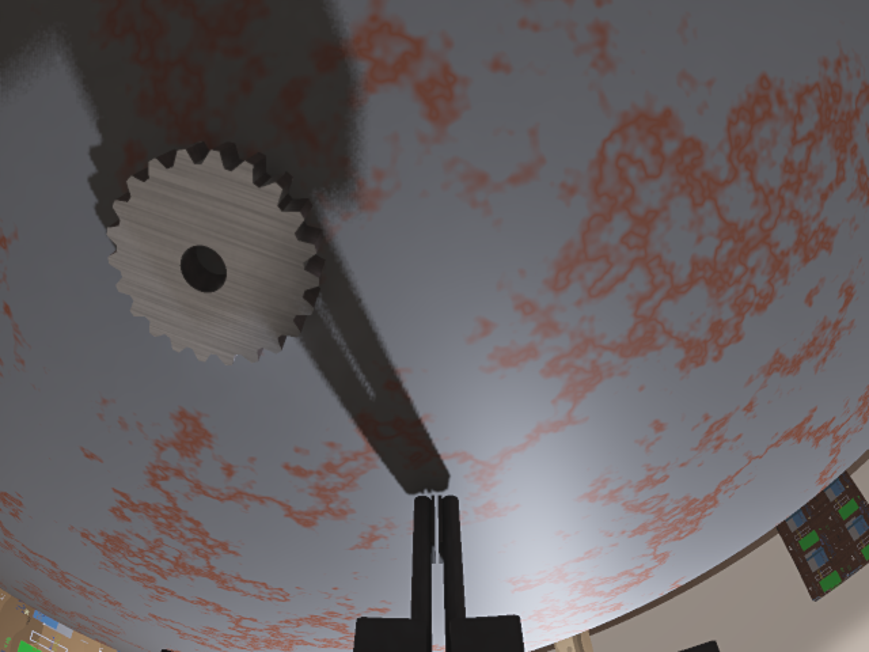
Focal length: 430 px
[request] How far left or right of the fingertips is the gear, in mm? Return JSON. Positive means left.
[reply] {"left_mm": 34}
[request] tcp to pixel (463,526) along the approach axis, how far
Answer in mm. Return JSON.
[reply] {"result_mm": 6}
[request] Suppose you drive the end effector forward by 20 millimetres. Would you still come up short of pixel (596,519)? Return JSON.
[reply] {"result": false}
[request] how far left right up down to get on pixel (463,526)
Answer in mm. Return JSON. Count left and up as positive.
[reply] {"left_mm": -9, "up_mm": -19}
